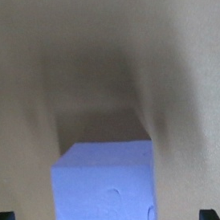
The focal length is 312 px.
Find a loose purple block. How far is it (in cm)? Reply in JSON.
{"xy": [106, 210], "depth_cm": 17.2}
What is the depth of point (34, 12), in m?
0.227
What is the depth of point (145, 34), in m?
0.220
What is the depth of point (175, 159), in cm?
22.8
